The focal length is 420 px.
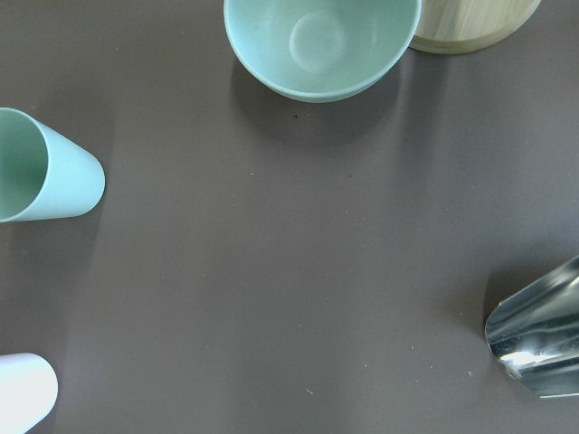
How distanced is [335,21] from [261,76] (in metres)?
0.093

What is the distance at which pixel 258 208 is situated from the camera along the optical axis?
338mm

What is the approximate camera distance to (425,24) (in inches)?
12.77

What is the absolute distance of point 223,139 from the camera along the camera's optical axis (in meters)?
0.346

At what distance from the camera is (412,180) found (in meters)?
0.325

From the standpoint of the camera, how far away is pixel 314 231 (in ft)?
1.084

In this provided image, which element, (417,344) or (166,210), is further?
(166,210)

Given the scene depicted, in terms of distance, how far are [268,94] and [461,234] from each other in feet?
0.621

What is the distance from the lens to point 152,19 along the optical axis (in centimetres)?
36.3

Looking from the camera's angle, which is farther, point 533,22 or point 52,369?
point 52,369

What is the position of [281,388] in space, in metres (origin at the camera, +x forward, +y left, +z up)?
(0.323, 0.007, -0.133)

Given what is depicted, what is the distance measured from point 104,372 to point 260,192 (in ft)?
0.638

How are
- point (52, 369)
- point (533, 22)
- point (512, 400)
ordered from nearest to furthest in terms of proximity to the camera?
point (512, 400), point (533, 22), point (52, 369)

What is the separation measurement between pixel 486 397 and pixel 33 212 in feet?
1.127

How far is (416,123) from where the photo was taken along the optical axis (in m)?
0.328

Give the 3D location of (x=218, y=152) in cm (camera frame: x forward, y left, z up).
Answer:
(34.6, 6.0, 5.2)

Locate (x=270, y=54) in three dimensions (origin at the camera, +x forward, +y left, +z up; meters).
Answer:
(0.327, 0.016, 0.126)

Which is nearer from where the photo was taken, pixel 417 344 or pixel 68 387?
pixel 417 344

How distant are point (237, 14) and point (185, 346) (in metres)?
0.257

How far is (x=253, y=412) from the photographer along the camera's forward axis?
32.4cm

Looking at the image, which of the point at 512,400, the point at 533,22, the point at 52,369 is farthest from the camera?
the point at 52,369

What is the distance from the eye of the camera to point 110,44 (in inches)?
14.41

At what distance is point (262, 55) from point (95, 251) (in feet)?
0.694
